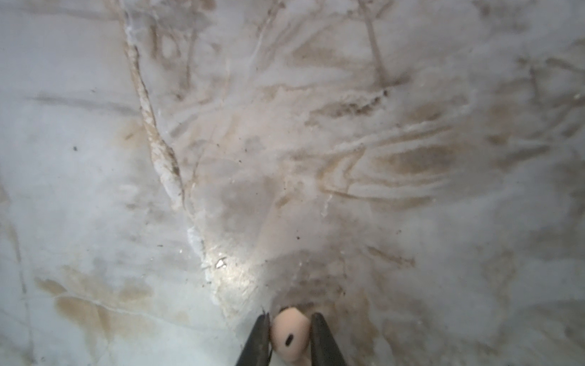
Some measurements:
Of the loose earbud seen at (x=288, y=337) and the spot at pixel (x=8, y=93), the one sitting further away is the spot at pixel (x=8, y=93).
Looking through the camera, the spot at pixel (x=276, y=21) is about 0.10 m away.
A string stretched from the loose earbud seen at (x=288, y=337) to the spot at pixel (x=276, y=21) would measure 0.12 m.
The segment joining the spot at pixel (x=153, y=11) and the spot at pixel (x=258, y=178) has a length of 0.08 m.
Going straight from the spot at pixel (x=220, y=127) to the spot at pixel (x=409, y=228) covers 0.08 m.
